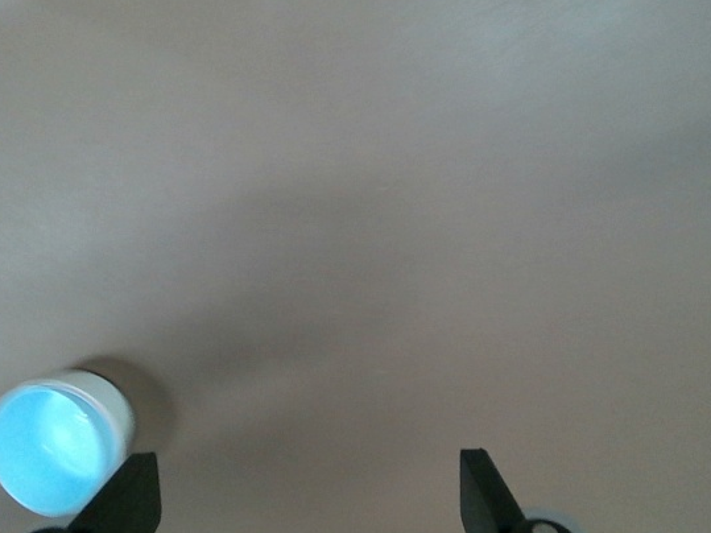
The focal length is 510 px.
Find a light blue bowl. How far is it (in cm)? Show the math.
Location: (54, 449)
Opposite edges: (9, 493), (85, 400)
Size in pixels = √((85 - 9)² + (493 - 400)²) = 120 px
Actual size ≈ 11.1 cm
Distance from the camera = focal length × actual size / size in pixels = 510 × 11.1 / 120 = 47.2 cm
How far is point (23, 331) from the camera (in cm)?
49.9
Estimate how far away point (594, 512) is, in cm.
50.8
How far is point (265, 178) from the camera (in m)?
0.443
